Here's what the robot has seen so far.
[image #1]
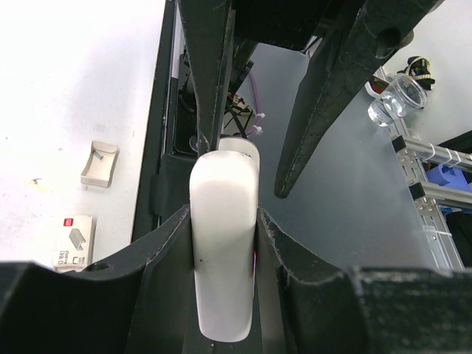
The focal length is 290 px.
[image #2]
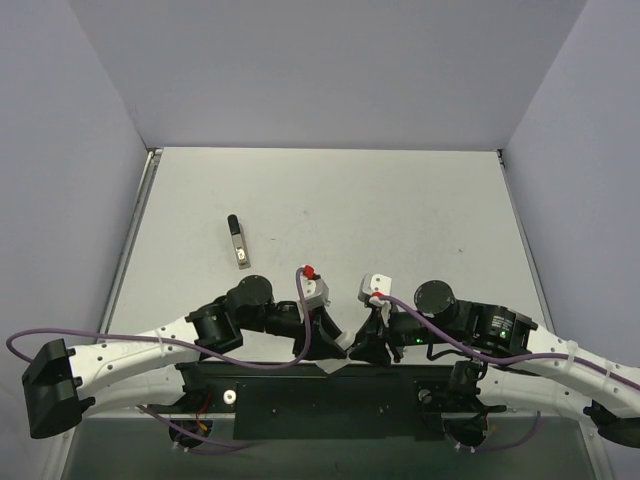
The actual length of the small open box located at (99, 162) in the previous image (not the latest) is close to 56 millimeters.
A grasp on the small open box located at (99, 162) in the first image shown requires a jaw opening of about 31 millimeters.
